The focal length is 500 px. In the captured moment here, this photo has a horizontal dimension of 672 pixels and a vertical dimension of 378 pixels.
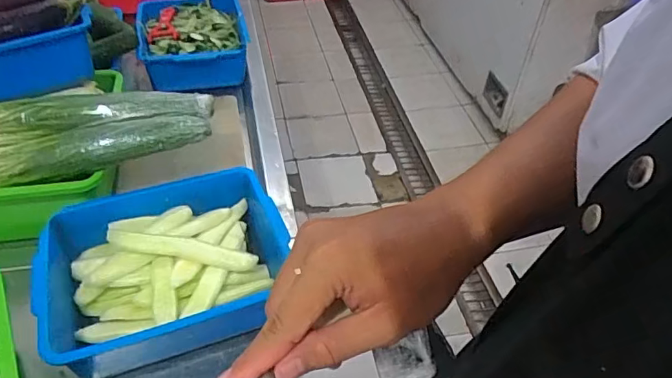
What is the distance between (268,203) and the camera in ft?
2.282

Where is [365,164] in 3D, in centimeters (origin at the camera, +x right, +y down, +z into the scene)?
(12.5, -10.8, 222.8)

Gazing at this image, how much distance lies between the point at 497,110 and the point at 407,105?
0.468 meters

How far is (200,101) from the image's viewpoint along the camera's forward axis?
0.736 metres

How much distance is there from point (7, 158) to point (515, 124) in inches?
78.41

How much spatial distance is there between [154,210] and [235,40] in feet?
1.773

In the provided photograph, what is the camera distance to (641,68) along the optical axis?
271mm

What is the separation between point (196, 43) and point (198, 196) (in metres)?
0.501

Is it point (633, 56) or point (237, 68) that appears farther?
point (237, 68)

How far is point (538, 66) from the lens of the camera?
2111 mm

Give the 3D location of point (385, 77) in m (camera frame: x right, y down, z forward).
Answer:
(0.268, -0.607, 2.760)

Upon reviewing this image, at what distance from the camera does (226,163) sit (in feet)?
3.132

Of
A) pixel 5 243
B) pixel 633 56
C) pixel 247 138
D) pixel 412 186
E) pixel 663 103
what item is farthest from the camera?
pixel 412 186

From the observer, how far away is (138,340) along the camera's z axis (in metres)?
0.545

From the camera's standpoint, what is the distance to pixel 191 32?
1.103 m

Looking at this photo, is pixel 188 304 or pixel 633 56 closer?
pixel 633 56

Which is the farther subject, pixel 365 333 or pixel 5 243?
pixel 5 243

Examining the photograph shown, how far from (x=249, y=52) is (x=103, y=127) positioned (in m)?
0.449

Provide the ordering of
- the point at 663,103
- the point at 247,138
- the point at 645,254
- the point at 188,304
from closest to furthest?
the point at 645,254 → the point at 663,103 → the point at 188,304 → the point at 247,138

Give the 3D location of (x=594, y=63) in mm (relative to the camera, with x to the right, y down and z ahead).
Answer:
(214, -105, 432)

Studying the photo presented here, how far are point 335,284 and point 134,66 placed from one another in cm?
91.0

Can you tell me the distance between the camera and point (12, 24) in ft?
2.254

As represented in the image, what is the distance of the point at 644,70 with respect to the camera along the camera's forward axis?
0.875 feet
